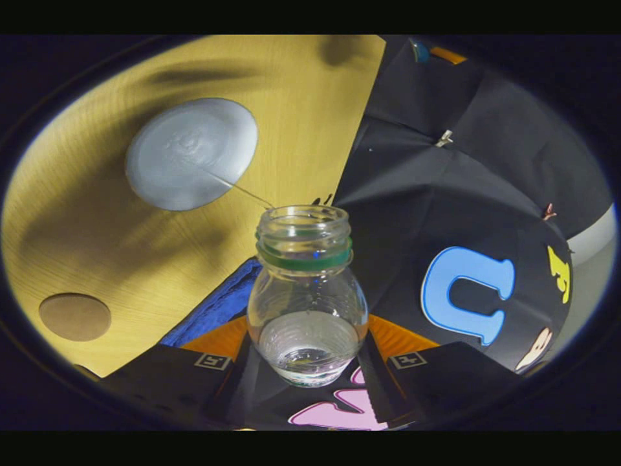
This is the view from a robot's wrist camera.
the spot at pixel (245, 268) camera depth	33.7 centimeters
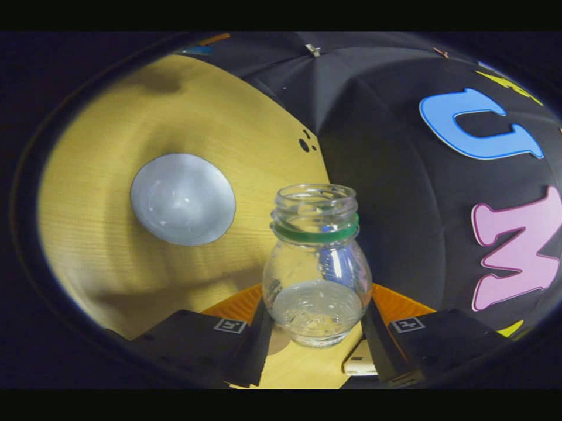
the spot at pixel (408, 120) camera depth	30.7 centimeters
